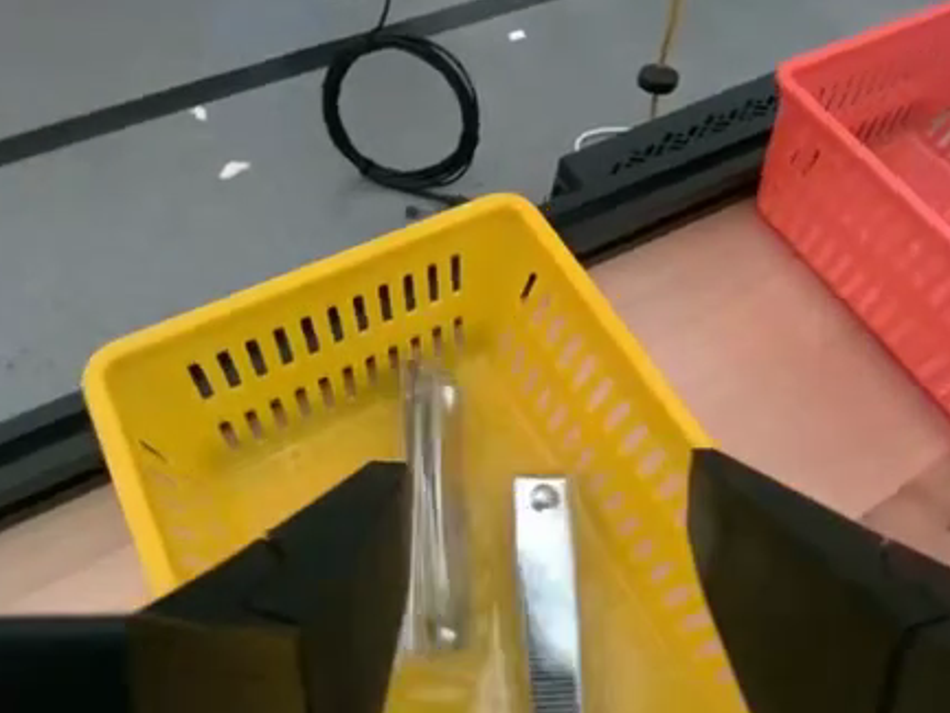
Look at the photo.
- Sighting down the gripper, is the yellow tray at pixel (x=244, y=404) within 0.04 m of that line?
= no
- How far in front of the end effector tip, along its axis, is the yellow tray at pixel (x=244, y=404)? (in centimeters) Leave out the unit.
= 7.0
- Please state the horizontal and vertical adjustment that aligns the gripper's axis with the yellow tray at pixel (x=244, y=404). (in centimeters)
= 7.1 left and 2.0 down
